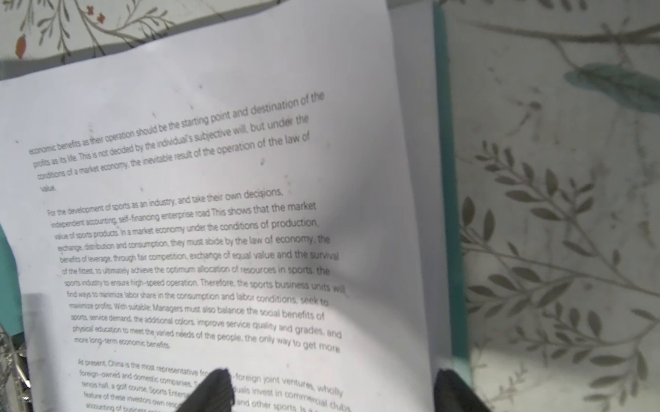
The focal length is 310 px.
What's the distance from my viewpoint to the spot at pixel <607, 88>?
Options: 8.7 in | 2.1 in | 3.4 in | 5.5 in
3.4 in
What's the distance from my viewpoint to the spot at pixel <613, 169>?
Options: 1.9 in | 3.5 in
3.5 in
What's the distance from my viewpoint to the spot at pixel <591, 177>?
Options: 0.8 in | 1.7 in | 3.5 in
3.5 in
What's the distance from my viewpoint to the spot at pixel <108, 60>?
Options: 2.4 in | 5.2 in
5.2 in
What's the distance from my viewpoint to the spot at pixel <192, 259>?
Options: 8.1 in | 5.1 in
5.1 in
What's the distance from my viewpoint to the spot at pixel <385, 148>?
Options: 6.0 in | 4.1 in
4.1 in
